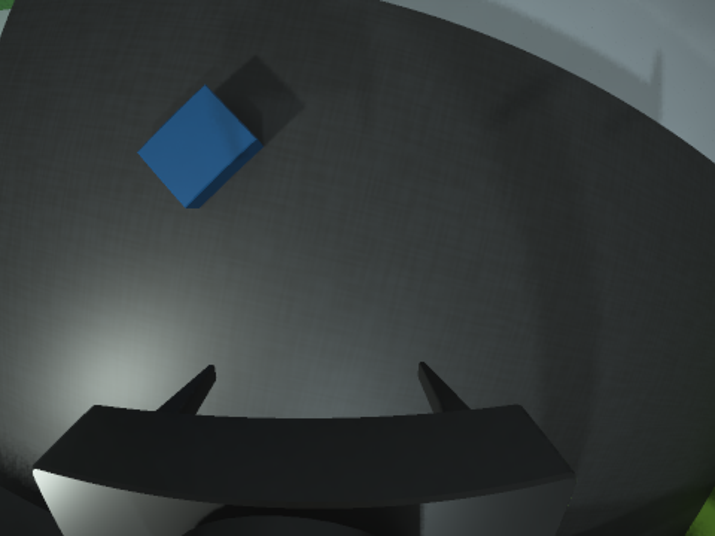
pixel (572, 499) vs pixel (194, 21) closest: pixel (194, 21)
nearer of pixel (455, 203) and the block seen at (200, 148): the block seen at (200, 148)
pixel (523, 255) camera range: 34 centimeters
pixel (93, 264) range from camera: 30 centimeters
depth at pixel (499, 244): 34 centimeters
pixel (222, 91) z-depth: 29 centimeters
